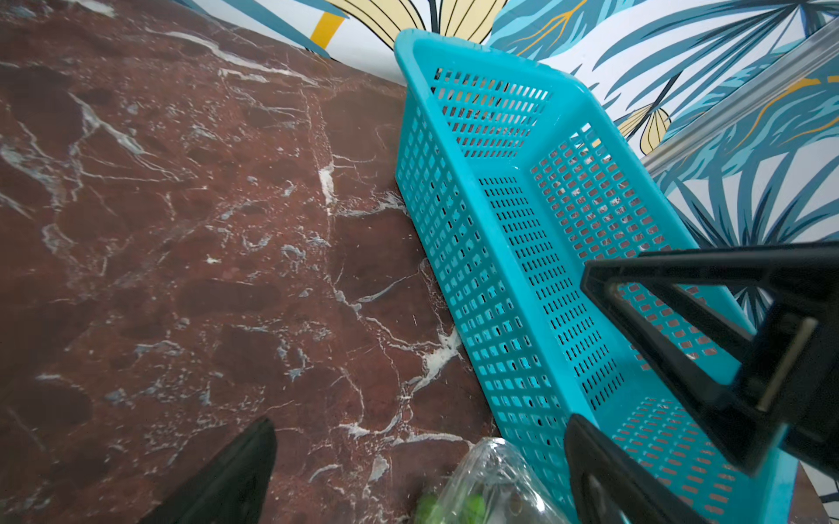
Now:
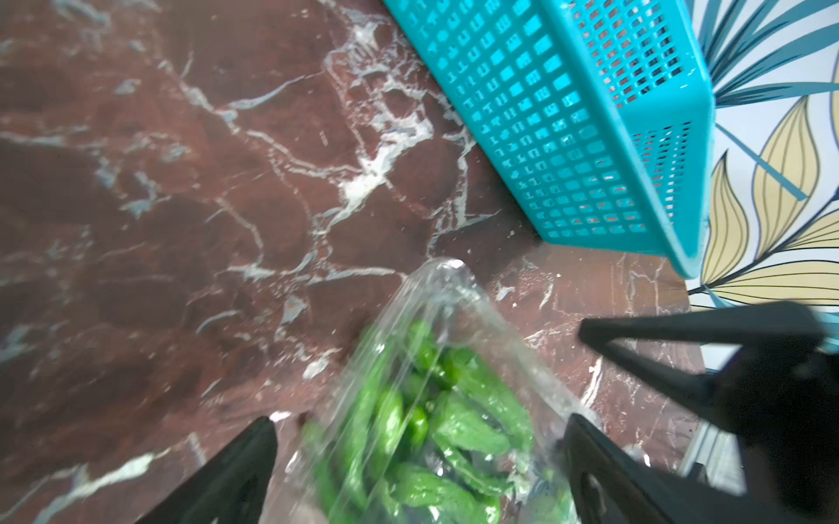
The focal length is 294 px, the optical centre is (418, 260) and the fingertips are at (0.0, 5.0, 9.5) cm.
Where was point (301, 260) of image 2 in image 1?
[389, 421]
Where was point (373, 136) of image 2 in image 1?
[449, 317]
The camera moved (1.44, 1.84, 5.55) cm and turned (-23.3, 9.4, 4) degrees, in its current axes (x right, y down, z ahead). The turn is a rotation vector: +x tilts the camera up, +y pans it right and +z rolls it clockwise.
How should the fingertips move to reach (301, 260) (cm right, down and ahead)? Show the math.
Same point in image 1: (389, 421)
Lens distortion: small
Corrected for the turn = (389, 421) rotated by (23.3, -9.4, -4) degrees = (352, 293)
Disparity in x = 352 − 301 = 51 px
Pixels from centre = 352 − 418 = -66 px
Depth = (focal length × move right − pixels from centre × move ahead) ÷ disparity = (294 × 1.44 − (-66) × 5.55) ÷ 51 = (423.36 − (-366.3)) ÷ 51 = 789.66 ÷ 51 = 15.5 cm
Right of the camera = (x − centre x) × depth ÷ focal length = (301 − 418) × 15.5 ÷ 294 = -6.2 cm
Down from the camera = (y − centre y) × depth ÷ focal length = (260 − 260) × 15.5 ÷ 294 = 0.0 cm
Offset = (right, down, depth) − fingertips = (-6.2, 0.0, 15.5) − (0.0, 5.0, 9.5) = (-6.2, -5.0, 6.0) cm
Would closing now pinch that exact spot? no
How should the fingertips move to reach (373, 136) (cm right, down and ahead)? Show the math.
Same point in image 1: (449, 317)
Lens distortion: small, but non-square pixels can throw off triangulation
Estimated depth ≈ 19.4 cm
Right of the camera ≈ -2.9 cm
Down from the camera ≈ -7.7 cm
Offset = (right, down, depth) − fingertips = (-2.9, -7.7, 19.4) − (0.0, 5.0, 9.5) = (-2.9, -12.7, 9.9) cm
Would closing now pinch that exact spot? no
